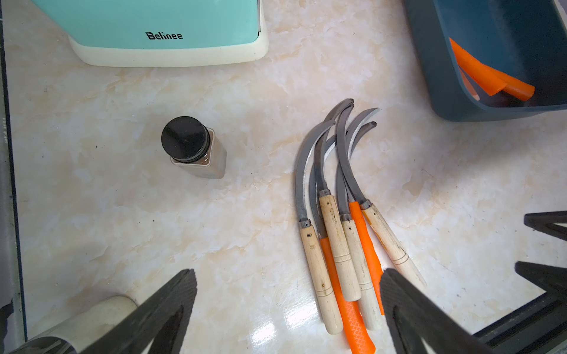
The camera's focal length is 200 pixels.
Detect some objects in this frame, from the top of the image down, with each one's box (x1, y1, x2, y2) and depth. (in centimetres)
teal and white toaster: [33, 0, 268, 67], 24.8 cm
orange handle: [449, 38, 507, 96], 32.3 cm
sickle with wooden handle: [314, 102, 361, 301], 24.6 cm
sickle with wooden handle: [337, 109, 426, 290], 27.7 cm
sickle with wooden handle: [337, 114, 384, 315], 27.9 cm
jar with black lid: [161, 116, 227, 179], 19.1 cm
sickle with wooden handle: [294, 120, 343, 334], 24.8 cm
sickle with wooden handle: [308, 122, 376, 354], 24.8 cm
sickle with wooden handle: [336, 129, 380, 330], 24.8 cm
orange handle: [349, 201, 384, 315], 27.6 cm
orange handle: [320, 237, 376, 354], 24.8 cm
white cylinder: [32, 296, 137, 353], 18.1 cm

